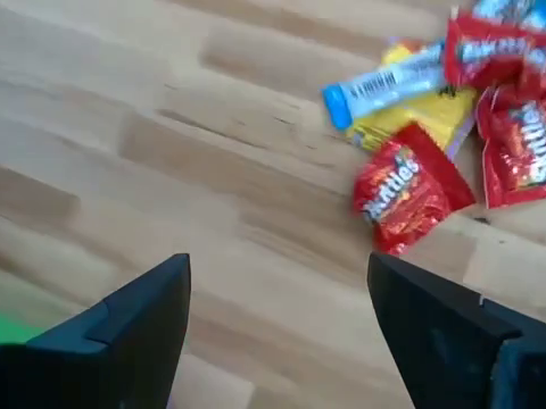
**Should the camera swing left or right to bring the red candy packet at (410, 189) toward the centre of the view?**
right

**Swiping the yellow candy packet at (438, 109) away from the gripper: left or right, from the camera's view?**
right

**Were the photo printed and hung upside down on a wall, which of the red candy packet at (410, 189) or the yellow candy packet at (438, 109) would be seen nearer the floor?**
the yellow candy packet

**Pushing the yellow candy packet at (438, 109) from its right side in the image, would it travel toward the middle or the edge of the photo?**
the middle

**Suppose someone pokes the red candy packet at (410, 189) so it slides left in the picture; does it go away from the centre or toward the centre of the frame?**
toward the centre

